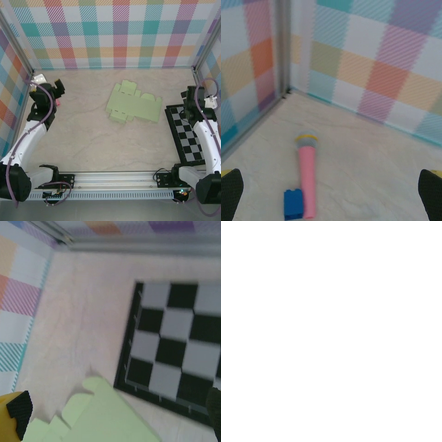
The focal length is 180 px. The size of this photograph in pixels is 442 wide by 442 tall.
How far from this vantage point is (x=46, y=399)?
0.446m

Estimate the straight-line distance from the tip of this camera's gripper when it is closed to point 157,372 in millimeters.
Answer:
175

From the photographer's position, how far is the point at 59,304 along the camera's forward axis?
0.468 meters

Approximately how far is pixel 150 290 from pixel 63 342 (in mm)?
255

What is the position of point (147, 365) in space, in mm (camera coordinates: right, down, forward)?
(54, 51, 265)

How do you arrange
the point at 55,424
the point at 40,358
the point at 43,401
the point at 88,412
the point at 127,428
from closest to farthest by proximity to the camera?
the point at 127,428, the point at 88,412, the point at 55,424, the point at 43,401, the point at 40,358

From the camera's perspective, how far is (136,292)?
0.295 metres

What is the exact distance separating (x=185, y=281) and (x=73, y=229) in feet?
1.148

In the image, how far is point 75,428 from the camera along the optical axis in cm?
38.0

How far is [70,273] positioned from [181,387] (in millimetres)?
372

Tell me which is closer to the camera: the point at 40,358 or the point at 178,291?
the point at 178,291

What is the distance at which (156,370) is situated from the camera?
0.840ft

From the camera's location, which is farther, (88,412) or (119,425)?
(88,412)

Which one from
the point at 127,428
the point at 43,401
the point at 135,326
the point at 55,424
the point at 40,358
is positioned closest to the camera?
the point at 135,326

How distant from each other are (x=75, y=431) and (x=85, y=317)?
9.59 inches

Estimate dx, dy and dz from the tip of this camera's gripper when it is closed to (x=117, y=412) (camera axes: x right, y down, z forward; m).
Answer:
(0.009, 0.112, 0.235)

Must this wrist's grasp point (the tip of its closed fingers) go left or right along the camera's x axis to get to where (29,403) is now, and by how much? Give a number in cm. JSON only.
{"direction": "left", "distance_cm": 4.6}

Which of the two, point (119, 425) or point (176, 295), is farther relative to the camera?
point (119, 425)

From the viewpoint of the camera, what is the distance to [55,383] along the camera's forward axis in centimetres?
43.6

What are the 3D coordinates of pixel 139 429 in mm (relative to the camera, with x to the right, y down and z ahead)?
(49, 165, 299)

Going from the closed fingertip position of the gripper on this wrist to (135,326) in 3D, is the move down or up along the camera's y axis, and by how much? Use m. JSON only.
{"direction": "up", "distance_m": 0.044}

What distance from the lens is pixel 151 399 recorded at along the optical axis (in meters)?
0.261

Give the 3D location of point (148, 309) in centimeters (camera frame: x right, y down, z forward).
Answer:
(5.8, -3.4, 27.7)

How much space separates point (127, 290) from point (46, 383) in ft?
0.995

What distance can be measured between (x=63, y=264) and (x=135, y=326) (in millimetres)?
305

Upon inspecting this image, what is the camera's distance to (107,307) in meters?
0.375

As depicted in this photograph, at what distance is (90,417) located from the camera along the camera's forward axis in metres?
0.361
